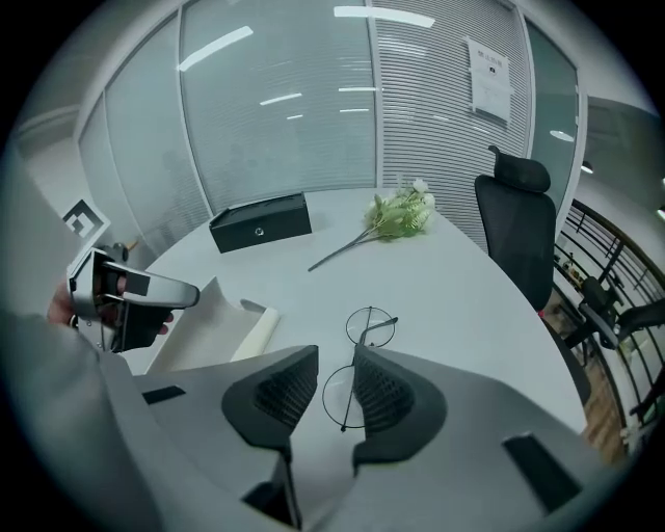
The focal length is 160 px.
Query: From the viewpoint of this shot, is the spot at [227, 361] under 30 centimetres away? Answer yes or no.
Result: Yes
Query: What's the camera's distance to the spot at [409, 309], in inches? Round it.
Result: ~7 inches
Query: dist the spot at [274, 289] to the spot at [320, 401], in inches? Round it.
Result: ~7 inches
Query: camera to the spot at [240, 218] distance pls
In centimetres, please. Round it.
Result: ~34 centimetres
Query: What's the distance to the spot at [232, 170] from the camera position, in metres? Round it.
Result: ~0.77 metres
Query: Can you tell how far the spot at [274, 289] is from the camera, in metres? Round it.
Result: ~0.24 metres
